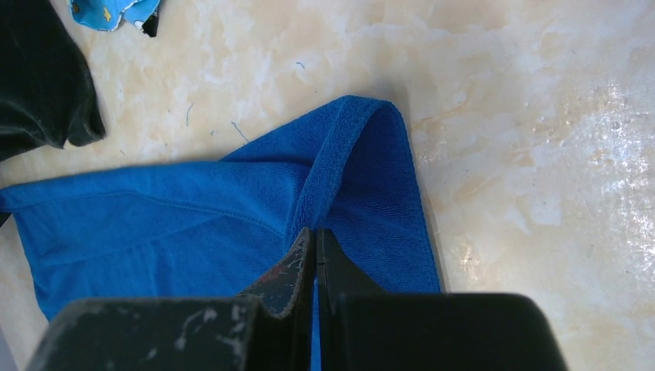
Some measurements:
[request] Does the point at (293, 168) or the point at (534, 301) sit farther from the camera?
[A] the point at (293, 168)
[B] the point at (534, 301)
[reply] A
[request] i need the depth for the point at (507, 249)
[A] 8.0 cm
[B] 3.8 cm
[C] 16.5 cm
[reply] C
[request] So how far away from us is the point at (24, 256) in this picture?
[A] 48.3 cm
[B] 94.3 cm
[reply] A
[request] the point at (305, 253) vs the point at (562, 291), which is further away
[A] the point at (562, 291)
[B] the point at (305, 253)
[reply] A
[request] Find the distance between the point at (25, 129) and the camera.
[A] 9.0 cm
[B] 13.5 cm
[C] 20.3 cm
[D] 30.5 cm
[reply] D
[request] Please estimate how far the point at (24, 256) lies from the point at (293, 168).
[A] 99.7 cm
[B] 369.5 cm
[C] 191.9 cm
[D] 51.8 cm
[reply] D
